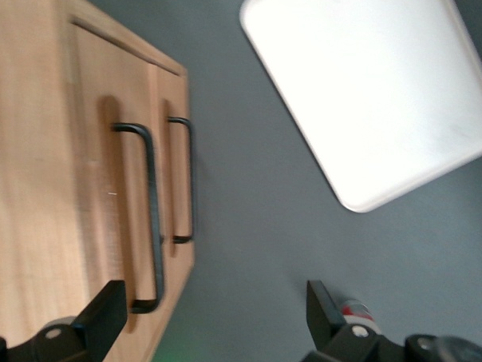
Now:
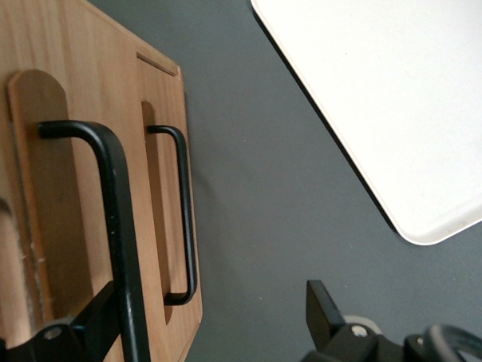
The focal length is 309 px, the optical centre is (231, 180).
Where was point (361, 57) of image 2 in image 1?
[320, 71]
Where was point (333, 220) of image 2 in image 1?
[294, 192]
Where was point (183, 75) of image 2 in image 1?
[189, 76]
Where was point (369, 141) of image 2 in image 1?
[323, 133]
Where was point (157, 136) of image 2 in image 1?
[172, 124]
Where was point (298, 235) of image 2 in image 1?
[268, 202]
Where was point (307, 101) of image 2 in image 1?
[280, 102]
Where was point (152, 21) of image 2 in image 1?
[163, 31]
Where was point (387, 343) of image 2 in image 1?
on the gripper
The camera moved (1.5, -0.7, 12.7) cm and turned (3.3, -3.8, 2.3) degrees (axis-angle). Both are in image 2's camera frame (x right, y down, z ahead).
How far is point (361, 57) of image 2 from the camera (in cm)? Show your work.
In image 1: (320, 71)
Lens distortion: small
With the camera's turn undone = (320, 71) rotated by (-3.3, 3.8, -2.3) degrees = (337, 85)
Parallax in y = 85 - 57 = 28 px
Pixels from centre = 85 - 180 = -95 px
Depth = (focal length × move down - pixels from centre × move ahead) / parallax = (309 × (-0.7) - (-95) × 12.7) / 28 = (-216.3 - (-1206.5)) / 28 = 990.2 / 28 = 35.4 cm
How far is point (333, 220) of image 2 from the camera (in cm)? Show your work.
In image 1: (294, 192)
Lens distortion: small
With the camera's turn undone = (294, 192) rotated by (-3.3, 3.8, -2.3) degrees = (317, 207)
Parallax in x = 317 - 333 = -16 px
Pixels from centre = 317 - 231 = 86 px
Depth = (focal length × move right - pixels from centre × move ahead) / parallax = (309 × 1.5 - 86 × 12.7) / (-16) = (463.5 - 1092.2) / (-16) = -628.7 / (-16) = 39.3 cm
